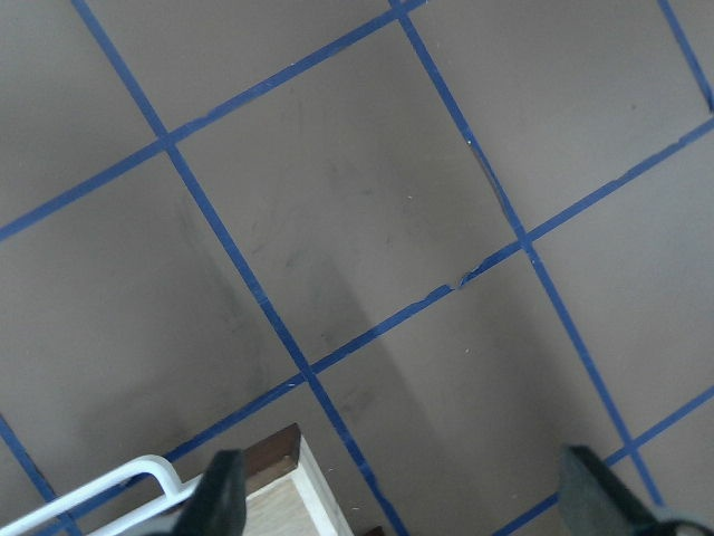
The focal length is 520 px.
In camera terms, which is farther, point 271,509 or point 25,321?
point 25,321

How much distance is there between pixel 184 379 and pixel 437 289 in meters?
0.24

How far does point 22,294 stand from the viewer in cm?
43.3

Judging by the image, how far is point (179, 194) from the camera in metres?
0.45

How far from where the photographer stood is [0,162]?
426mm

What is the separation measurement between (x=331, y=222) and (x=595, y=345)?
0.28 meters

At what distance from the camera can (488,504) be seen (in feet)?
1.64

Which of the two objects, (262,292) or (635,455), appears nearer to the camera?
(262,292)

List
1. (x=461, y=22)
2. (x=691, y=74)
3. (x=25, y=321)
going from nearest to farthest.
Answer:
(x=25, y=321) → (x=461, y=22) → (x=691, y=74)

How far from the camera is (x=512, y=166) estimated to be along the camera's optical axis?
0.49m

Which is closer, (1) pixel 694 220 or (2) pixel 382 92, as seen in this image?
(2) pixel 382 92

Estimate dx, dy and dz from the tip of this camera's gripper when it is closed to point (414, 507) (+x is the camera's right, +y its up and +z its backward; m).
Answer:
(0.038, -0.171, -0.331)

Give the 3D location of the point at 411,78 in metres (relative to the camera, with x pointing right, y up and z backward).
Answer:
(0.043, 0.169, -0.469)

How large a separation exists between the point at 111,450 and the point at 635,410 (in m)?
0.50

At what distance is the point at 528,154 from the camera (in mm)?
488

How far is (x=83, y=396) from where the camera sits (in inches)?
17.50

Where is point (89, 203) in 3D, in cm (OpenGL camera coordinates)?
(-23.2, 5.2, -43.7)

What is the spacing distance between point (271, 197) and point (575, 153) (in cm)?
29.1

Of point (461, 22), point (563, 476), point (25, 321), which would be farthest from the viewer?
point (461, 22)

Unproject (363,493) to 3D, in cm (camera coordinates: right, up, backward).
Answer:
(0.0, -21.4, -48.3)

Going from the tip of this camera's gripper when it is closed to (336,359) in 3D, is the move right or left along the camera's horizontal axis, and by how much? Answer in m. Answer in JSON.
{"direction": "left", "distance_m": 0.036}

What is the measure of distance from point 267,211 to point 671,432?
1.510 feet

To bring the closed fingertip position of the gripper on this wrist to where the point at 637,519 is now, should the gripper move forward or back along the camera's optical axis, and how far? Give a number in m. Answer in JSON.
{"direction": "back", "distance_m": 0.051}

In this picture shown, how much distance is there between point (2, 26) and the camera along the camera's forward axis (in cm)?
42.1

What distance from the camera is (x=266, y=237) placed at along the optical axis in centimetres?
45.9

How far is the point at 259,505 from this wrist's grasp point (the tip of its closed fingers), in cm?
22.8

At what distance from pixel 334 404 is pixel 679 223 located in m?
0.39
